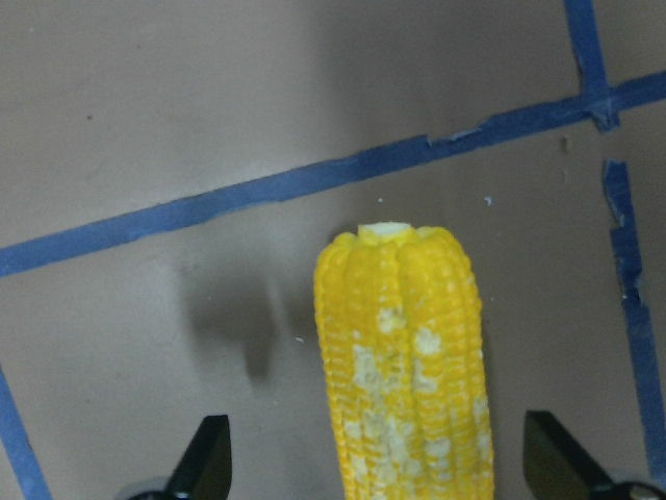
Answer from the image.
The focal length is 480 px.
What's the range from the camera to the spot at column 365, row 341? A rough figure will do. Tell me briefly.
Depth: 13 cm.
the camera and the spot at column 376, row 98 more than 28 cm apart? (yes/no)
No.
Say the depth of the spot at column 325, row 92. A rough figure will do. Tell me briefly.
Its depth is about 17 cm.
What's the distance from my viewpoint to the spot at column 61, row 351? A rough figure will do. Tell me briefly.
Looks like 18 cm.
